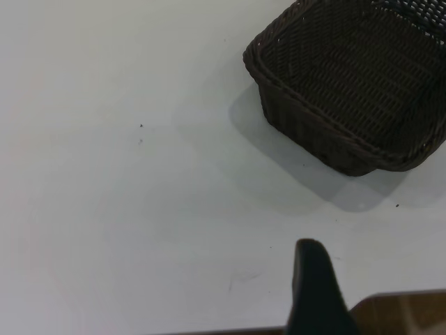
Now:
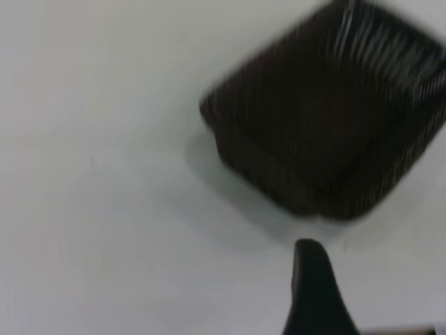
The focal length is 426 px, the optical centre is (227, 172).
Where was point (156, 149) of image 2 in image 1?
[201, 110]
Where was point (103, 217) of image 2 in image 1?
[154, 176]
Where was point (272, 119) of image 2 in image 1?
[317, 76]
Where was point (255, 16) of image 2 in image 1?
out of view
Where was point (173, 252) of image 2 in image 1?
[222, 208]
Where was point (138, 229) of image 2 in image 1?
[187, 187]
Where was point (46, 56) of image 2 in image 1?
[92, 27]
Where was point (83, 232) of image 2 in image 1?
[136, 190]
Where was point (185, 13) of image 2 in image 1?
out of view
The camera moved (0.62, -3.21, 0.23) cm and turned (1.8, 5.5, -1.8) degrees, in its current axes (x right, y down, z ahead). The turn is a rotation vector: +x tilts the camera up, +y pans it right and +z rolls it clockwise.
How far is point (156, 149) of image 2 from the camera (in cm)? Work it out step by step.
Match in image 1: (201, 110)
Lens distortion: small
Without the rotation = (201, 110) rotated by (-1.8, -5.5, 1.8) degrees = (162, 122)
Parallax in y = 122 - 149 = -27 px
Pixels from centre = 122 - 172 = -50 px
Depth = (focal length × move down - pixels from centre × move ahead) / parallax = (426 × (-3.21) - (-50) × 0.23) / (-27) = (-1367.46 - (-11.5)) / (-27) = -1355.96 / (-27) = 50.2 cm
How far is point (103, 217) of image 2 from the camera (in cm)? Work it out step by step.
Match in image 1: (154, 176)
Lens distortion: small
Without the rotation = (154, 176) rotated by (-1.8, -5.5, 1.8) degrees = (111, 187)
Parallax in y = 187 - 217 = -30 px
Pixels from centre = 187 - 172 = 15 px
Depth = (focal length × move down - pixels from centre × move ahead) / parallax = (426 × (-3.21) - 15 × 0.23) / (-30) = (-1367.46 - 3.45) / (-30) = -1370.91 / (-30) = 45.7 cm
